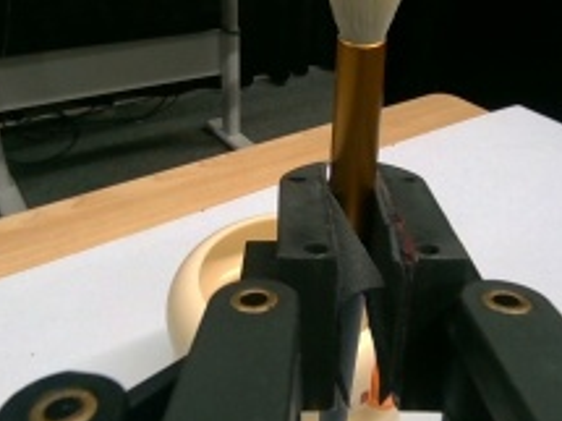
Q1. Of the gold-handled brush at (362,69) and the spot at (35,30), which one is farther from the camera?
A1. spot at (35,30)

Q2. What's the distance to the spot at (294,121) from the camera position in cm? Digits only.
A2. 219.4

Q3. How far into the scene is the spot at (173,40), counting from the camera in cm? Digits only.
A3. 173.7

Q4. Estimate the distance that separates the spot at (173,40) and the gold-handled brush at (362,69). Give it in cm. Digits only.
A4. 175.5

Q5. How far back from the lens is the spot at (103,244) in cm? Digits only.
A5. 39.7

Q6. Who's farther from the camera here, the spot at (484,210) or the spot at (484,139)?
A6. spot at (484,139)

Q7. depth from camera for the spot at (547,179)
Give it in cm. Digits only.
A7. 49.2

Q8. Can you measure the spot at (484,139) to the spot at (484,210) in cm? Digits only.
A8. 12.9

